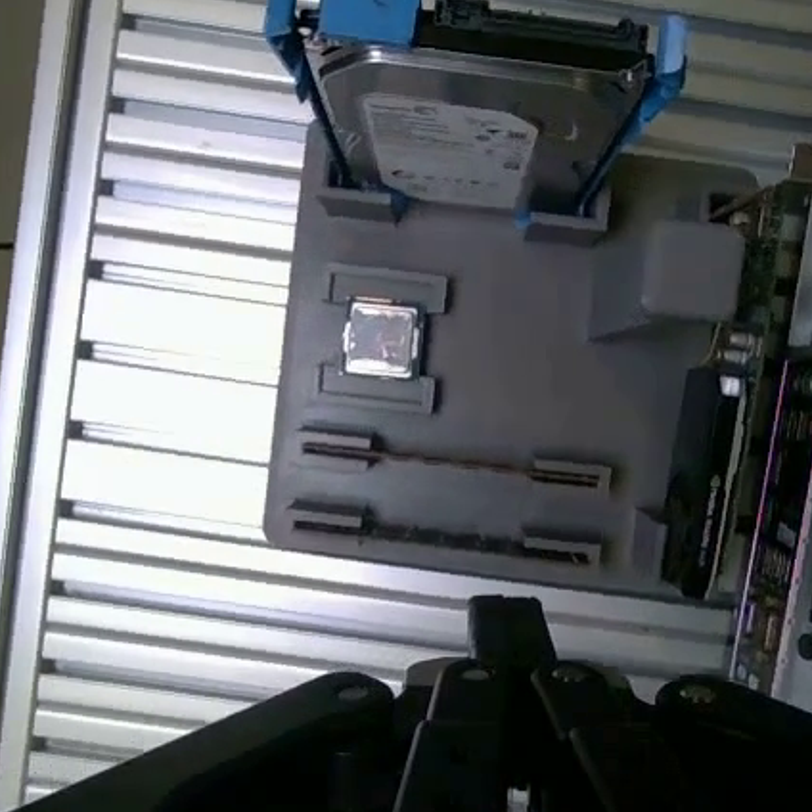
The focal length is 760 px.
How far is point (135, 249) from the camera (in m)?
0.362
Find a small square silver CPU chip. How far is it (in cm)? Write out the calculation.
Position in the image: (380, 330)
Endpoints: (343, 337), (419, 342)
Size in pixels = √((419 − 343)² + (342 − 337)²) = 76 px
True size ≈ 3.5 cm
Depth = focal length × true size ÷ size in pixels = 760 × 3.5 ÷ 76 = 35.0 cm
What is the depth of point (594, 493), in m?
0.343
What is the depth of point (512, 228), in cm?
35.5
